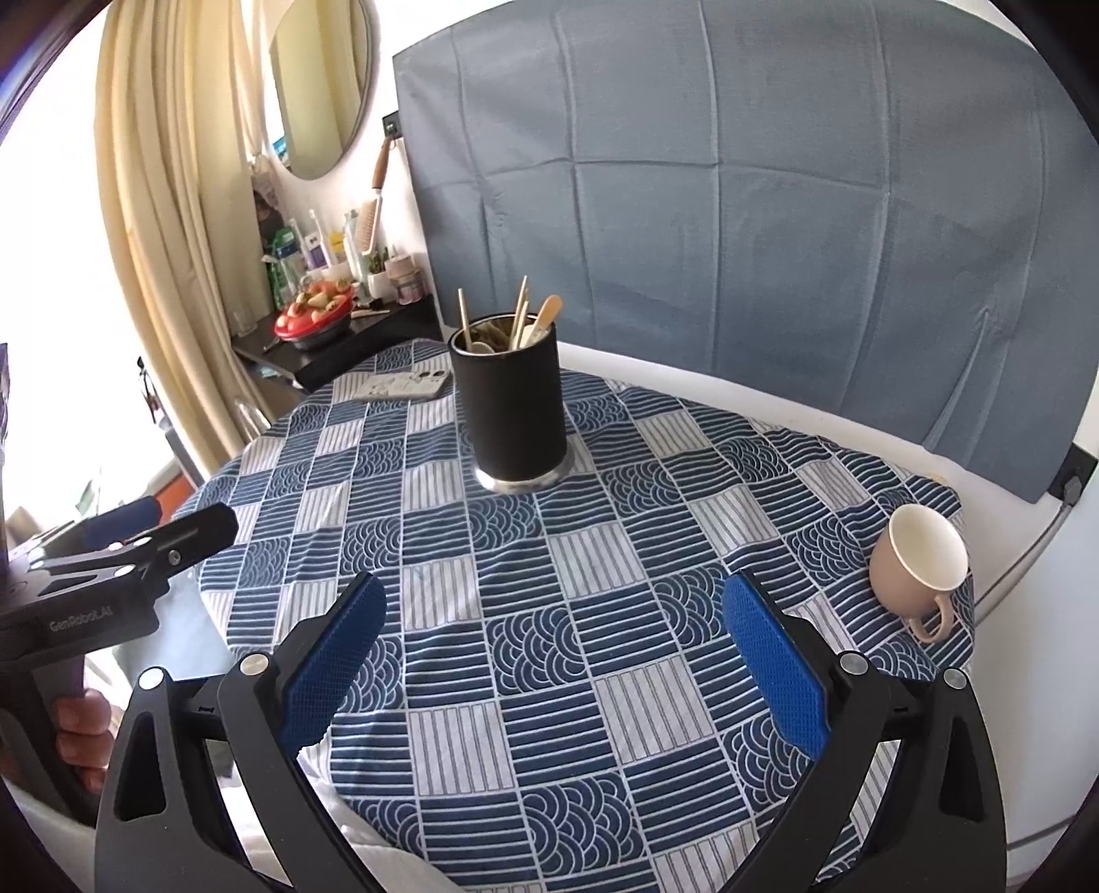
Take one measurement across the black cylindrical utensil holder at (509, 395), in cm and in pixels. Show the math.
Real size ≈ 10.0 cm
Edges: (464, 414), (562, 402)
Apparent size = √((562 - 464)² + (414 - 402)²) = 99 px
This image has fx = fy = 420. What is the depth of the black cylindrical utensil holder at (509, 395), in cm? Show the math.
Distance from the camera = focal length × real size / apparent size = 420 × 10.0 / 99 = 42.4 cm
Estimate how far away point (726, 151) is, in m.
0.370
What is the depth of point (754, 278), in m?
0.452
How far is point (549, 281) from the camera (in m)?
0.649
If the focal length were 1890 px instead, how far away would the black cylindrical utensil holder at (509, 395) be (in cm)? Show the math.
Distance from the camera = focal length × real size / apparent size = 1890 × 10.0 / 99 = 190.9 cm
